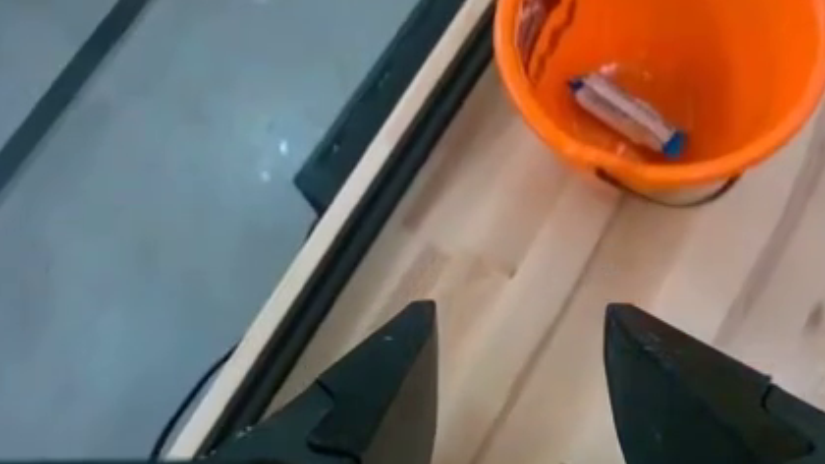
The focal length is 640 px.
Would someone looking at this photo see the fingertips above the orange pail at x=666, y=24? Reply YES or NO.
NO
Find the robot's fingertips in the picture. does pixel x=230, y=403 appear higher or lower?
lower
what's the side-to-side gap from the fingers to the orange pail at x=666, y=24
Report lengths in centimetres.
12.0 right
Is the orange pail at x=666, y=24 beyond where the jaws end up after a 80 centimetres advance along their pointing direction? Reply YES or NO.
NO
